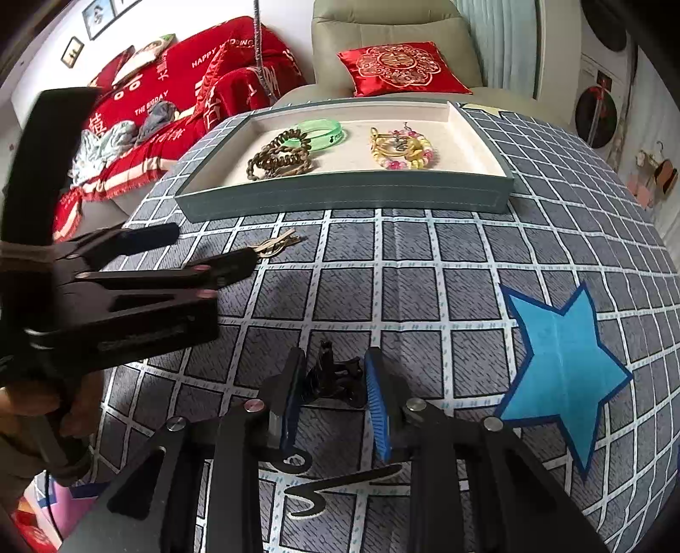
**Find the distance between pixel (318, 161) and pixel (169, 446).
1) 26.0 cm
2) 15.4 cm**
1)

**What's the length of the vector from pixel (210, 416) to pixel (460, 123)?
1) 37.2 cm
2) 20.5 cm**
1)

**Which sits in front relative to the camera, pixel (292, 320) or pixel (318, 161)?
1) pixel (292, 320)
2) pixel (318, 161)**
1)

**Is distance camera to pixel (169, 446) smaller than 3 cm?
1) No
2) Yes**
1)

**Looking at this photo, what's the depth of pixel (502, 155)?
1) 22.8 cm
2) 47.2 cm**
1)

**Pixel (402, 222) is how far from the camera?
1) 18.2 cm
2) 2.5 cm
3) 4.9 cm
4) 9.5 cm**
1)

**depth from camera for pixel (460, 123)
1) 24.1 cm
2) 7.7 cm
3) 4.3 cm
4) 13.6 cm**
1)

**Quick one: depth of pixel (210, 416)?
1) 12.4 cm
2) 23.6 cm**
1)

